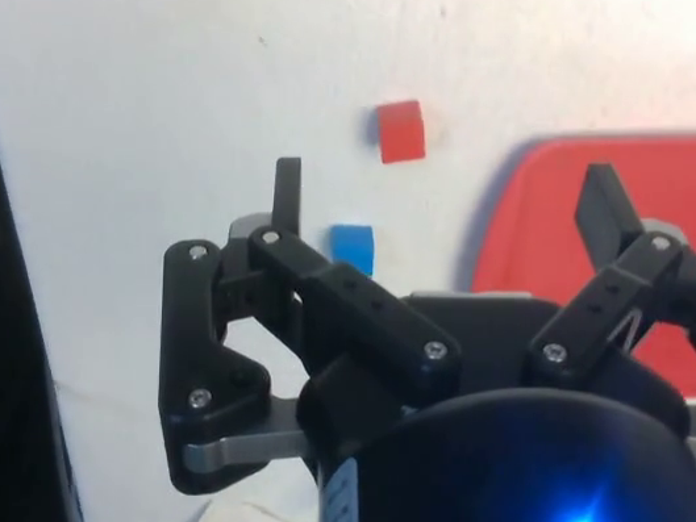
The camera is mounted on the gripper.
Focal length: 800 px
| small red cube (x, y) | <400, 130> |
| small blue cube visible | true |
| depth at the red tray near <694, 176> | 58.1 centimeters |
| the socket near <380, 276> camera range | not in view |
